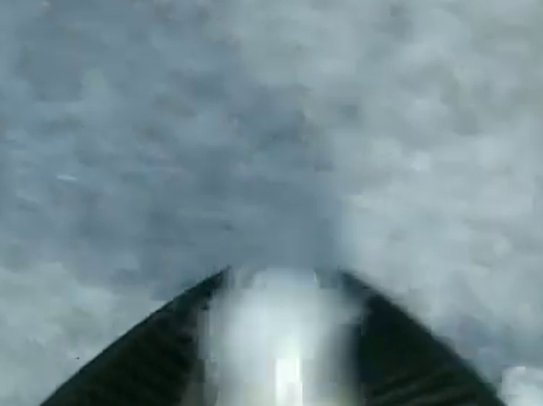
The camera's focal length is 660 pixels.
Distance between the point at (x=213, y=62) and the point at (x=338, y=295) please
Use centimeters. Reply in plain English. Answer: In the real scene, the point at (x=213, y=62) and the point at (x=338, y=295) are separated by 4.7 cm, point to point.
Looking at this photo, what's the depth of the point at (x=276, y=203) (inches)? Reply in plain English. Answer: In this image, the depth of the point at (x=276, y=203) is roughly 4.4 in.
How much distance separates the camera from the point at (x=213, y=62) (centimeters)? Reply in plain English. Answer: The point at (x=213, y=62) sits 10.3 cm from the camera.
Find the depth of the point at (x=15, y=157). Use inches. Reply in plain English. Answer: The point at (x=15, y=157) appears at a camera distance of 4.3 in.
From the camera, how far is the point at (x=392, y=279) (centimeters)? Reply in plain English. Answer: Relative to the camera, the point at (x=392, y=279) sits at a depth of 11.7 cm.
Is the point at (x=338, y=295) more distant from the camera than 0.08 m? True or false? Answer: True
